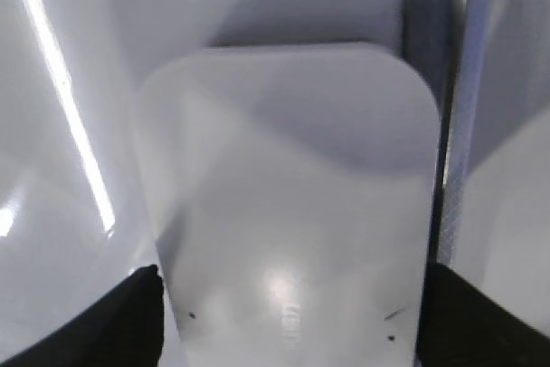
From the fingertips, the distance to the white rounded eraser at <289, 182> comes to 3.7 centimeters.
